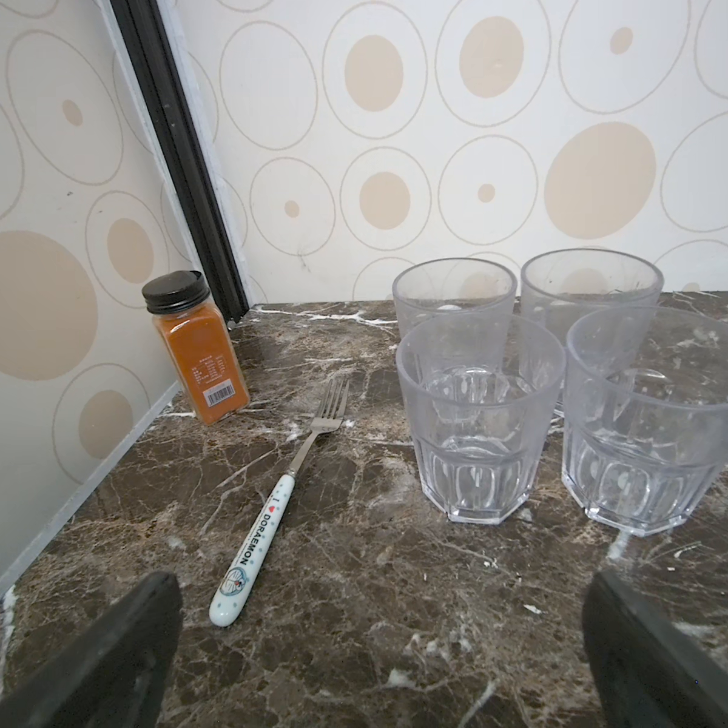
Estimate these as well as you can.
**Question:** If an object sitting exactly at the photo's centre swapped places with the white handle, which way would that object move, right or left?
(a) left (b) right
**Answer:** (a)

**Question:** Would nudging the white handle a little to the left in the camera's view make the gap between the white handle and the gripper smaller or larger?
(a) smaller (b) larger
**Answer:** (b)

